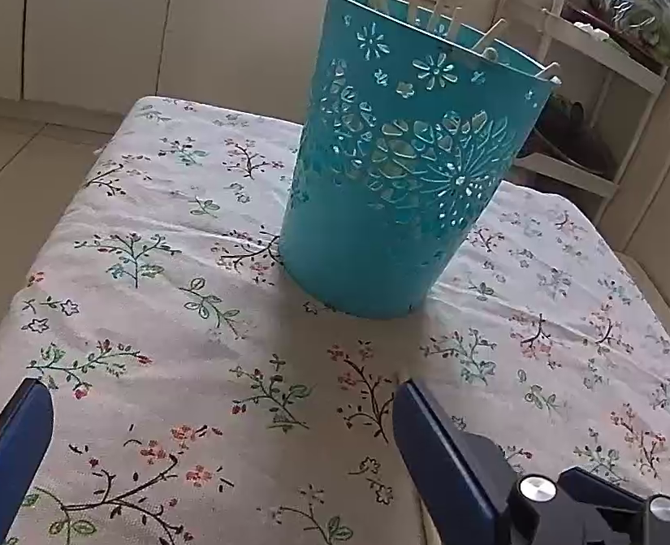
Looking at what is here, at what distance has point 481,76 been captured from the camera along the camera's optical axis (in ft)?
0.625

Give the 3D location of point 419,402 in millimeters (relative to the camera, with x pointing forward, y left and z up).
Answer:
(112, -20, -30)

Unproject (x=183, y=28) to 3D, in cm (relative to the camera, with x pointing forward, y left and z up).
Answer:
(101.8, 32.7, 56.5)

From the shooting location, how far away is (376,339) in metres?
0.278

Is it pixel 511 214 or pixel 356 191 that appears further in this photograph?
pixel 511 214

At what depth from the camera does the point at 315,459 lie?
205 millimetres

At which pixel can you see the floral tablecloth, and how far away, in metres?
[207, 503], 0.170 metres

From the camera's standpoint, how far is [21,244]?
80.9 cm

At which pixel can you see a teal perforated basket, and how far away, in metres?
(403,171), 0.226 metres

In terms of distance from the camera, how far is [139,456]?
0.175m

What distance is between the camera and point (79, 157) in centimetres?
107.0

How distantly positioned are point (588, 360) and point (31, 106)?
4.389 feet

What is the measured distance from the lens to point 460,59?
18.6 centimetres

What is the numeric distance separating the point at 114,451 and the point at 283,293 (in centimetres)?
13.5

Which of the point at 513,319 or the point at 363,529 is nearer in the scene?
the point at 363,529

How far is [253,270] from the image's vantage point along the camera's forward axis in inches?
11.34

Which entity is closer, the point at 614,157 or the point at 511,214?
the point at 511,214

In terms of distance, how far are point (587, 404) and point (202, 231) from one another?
275 mm

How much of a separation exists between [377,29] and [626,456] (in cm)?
28.2
